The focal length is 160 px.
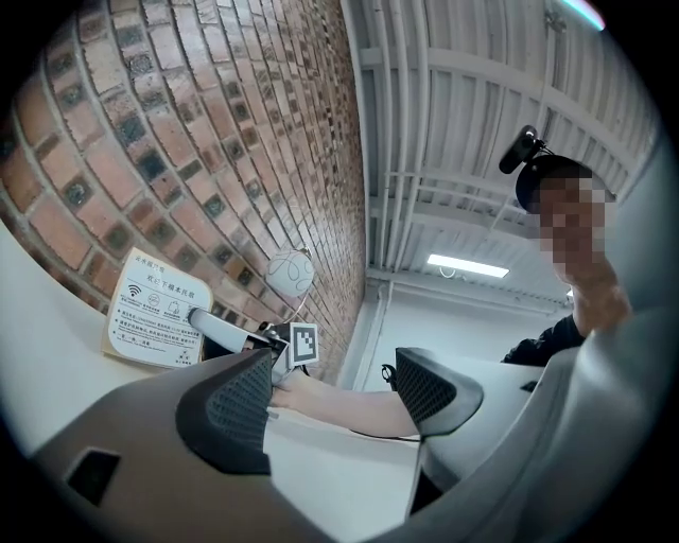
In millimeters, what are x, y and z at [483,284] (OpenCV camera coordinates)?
(2981, 364, 2574)

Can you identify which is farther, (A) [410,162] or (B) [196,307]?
(A) [410,162]

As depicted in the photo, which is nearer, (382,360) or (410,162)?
(410,162)

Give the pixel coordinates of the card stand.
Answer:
[157, 322]

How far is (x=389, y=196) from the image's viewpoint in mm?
1793

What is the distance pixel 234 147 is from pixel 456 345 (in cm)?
376.6

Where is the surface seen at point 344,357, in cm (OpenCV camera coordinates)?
(13.6, 161.7, 260.8)

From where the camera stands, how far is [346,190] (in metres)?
1.063

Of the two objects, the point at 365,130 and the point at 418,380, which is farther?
the point at 365,130

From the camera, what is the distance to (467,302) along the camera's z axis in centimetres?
260.3

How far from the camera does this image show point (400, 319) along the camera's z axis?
290.3 centimetres

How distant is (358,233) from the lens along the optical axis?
1.685 meters

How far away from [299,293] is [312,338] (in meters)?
0.191

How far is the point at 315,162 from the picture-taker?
0.626 metres

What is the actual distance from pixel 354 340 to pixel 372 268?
142.8cm

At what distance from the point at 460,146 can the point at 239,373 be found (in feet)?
7.587

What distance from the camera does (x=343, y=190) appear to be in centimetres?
100.4

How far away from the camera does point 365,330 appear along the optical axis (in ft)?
9.794
